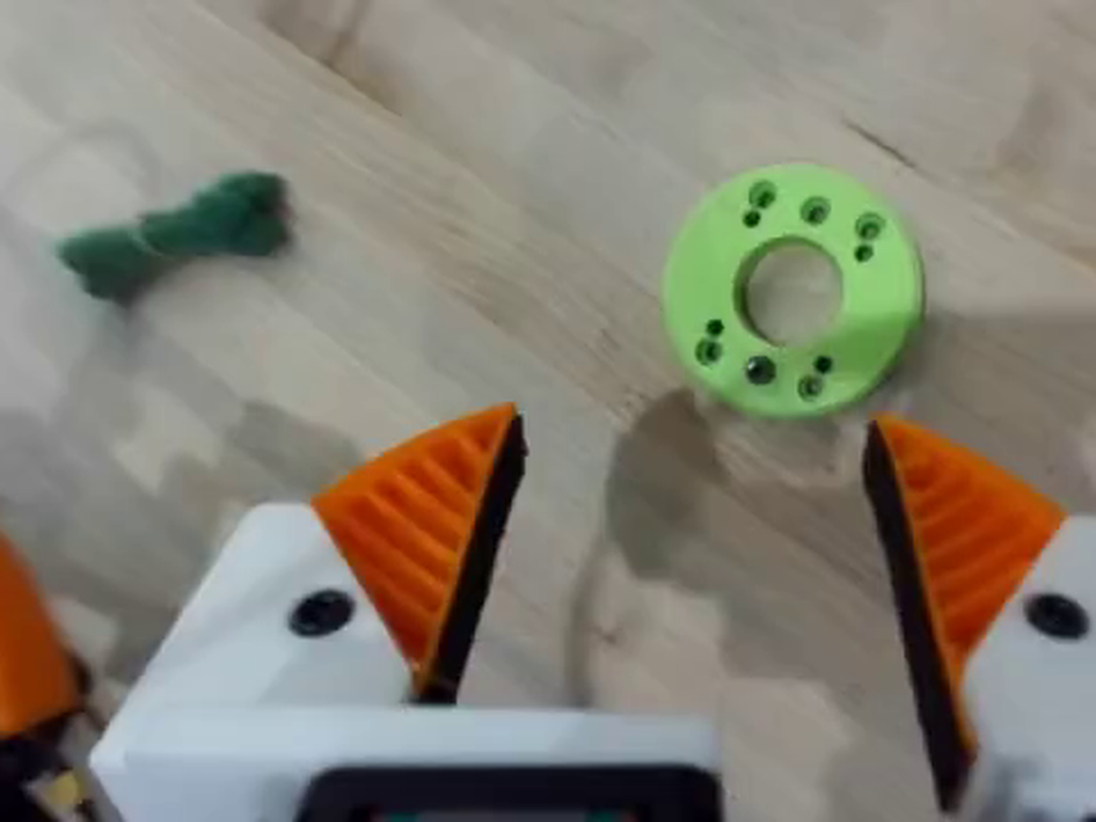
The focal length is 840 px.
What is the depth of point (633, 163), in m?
0.317
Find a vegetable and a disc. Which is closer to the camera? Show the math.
Vegetable: pixel (167, 229), depth: about 33.5 cm
Disc: pixel (791, 286), depth: about 30.3 cm
Compare the depths: 30.3 < 33.5
Closer to the camera: disc
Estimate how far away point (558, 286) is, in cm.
32.5
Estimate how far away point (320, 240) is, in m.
0.348
